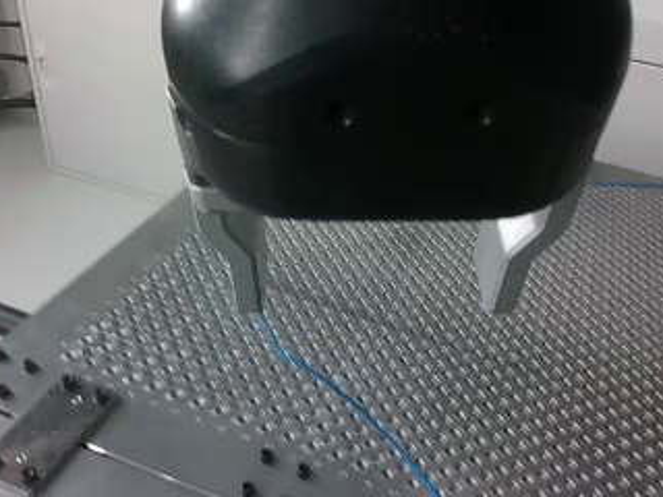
(1) So how far away from us is the counter at pixel (628, 394) in this picture?
A) 236.1 cm B) 114.9 cm C) 55.9 cm D) 27.2 cm
Solution: C)
(2) In the actual world, the counter at pixel (628, 394) is how far from the surface at (635, 226)?
A) 56.2 cm B) 30.8 cm
Solution: B)
(3) Measure the straight-line distance from the surface at (446, 243) to the surface at (460, 396).
A) 23.0 cm B) 34.5 cm C) 51.8 cm D) 15.4 cm
Solution: A)
(4) For my depth test, please say which of the surface at (19, 257) and the surface at (446, 243) is the farther object.
A) the surface at (446, 243) B) the surface at (19, 257)
Solution: B)
